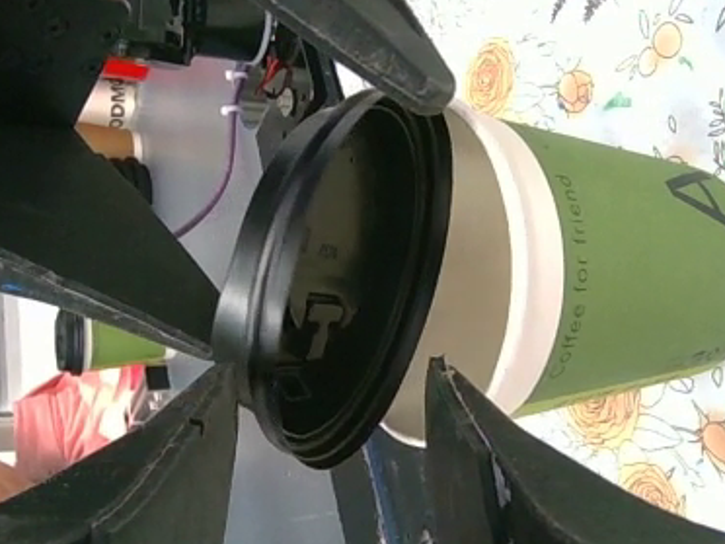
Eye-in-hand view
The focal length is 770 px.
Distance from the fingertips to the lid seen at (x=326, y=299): 21 mm.
